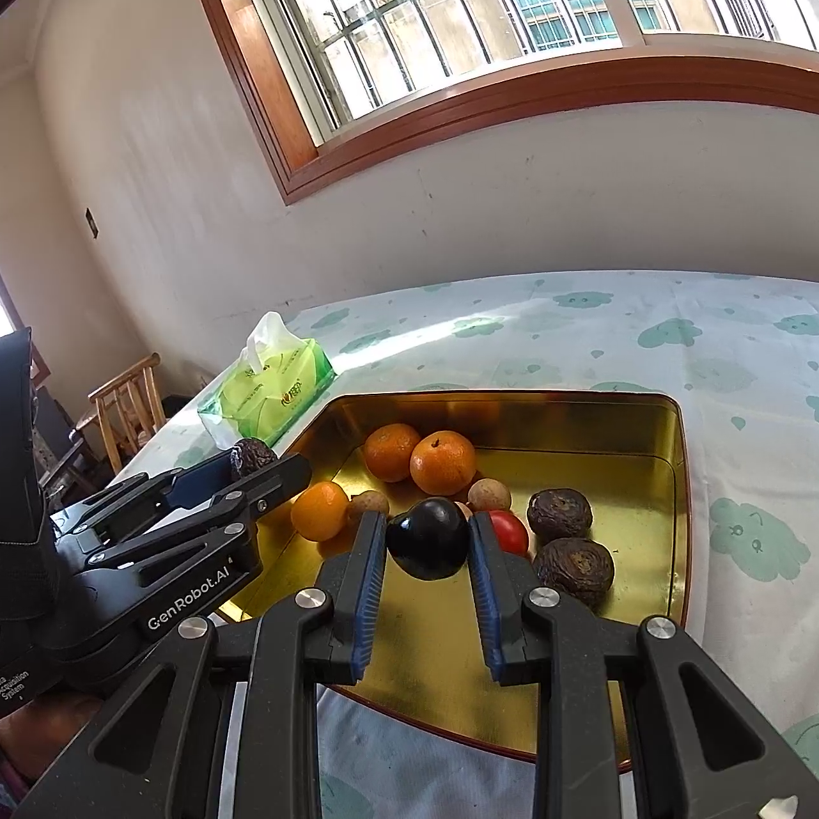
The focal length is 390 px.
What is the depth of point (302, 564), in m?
0.237
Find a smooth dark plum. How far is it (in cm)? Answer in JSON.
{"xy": [428, 541], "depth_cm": 11.1}
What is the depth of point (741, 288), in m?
0.313
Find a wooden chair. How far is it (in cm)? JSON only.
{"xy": [128, 410], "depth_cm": 106.9}
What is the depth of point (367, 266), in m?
0.784
